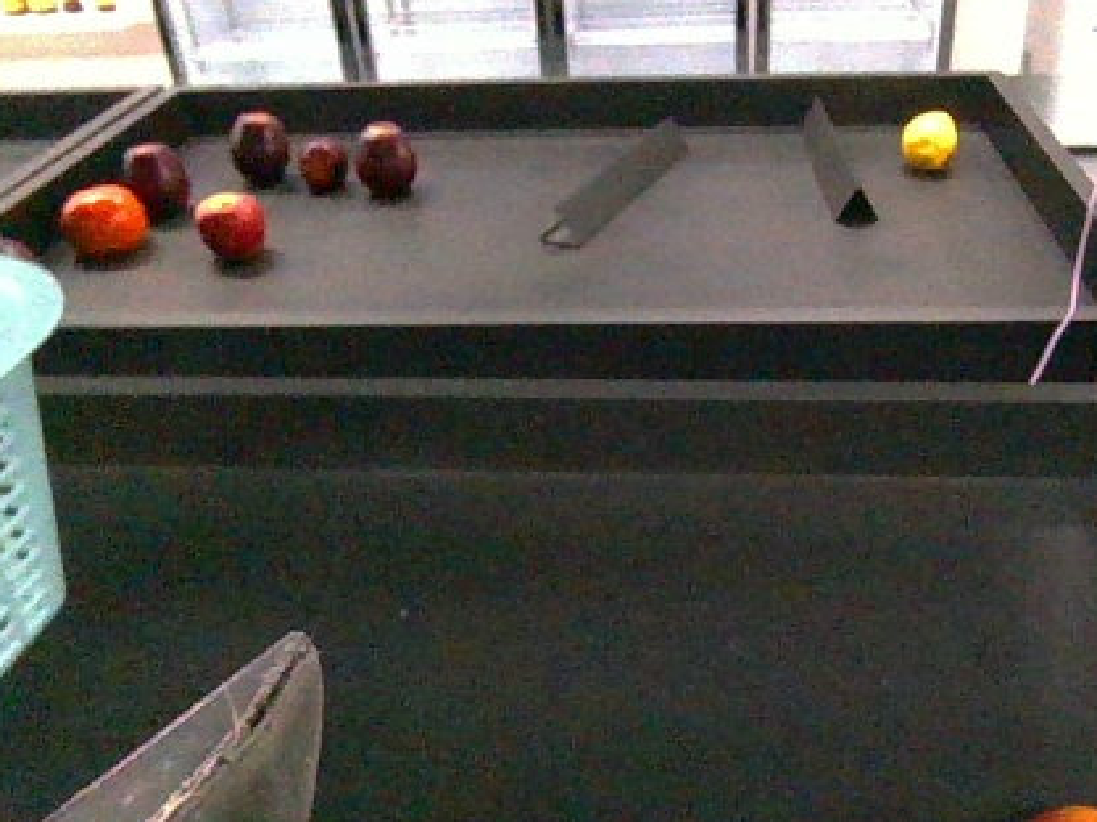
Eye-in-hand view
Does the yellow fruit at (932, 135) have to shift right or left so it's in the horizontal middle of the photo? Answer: left
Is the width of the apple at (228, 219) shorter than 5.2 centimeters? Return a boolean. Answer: false
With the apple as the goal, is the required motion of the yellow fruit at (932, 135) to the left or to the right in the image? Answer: left
